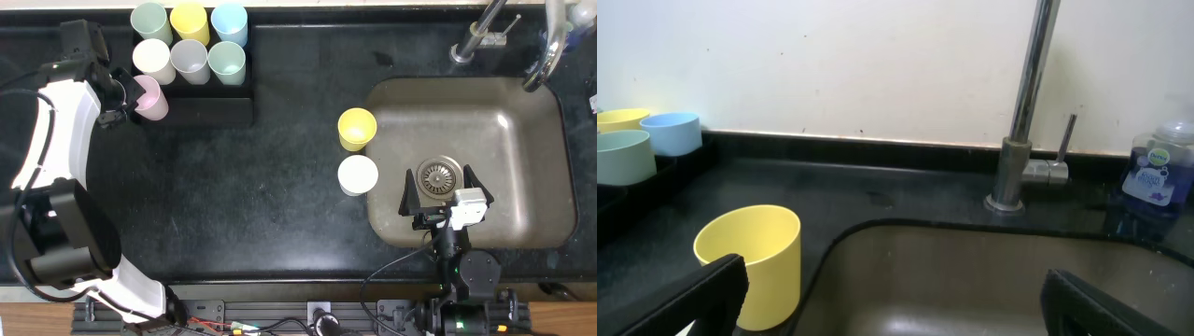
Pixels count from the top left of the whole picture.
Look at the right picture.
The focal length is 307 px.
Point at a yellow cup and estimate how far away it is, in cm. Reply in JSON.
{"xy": [750, 252], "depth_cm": 27.8}
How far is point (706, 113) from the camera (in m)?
0.53
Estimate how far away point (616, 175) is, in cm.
38.5
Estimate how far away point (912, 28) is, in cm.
44.9
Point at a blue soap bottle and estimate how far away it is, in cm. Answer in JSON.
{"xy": [1157, 173], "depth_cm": 42.9}
